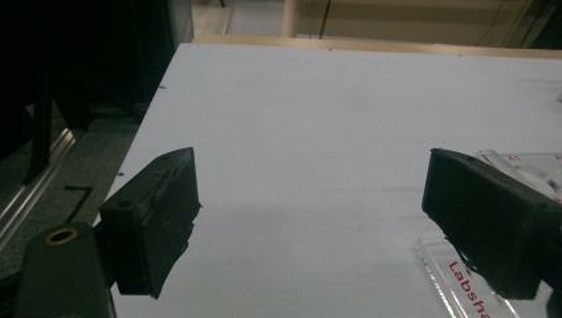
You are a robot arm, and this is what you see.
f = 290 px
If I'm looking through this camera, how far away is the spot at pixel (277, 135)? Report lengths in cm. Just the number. 24.1
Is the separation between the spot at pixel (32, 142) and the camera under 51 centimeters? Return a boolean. False
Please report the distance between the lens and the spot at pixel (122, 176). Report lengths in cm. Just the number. 19.4
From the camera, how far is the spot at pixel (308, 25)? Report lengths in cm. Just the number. 149.4
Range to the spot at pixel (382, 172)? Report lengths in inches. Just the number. 8.5
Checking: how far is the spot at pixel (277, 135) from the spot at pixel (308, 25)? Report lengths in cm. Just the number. 143.0
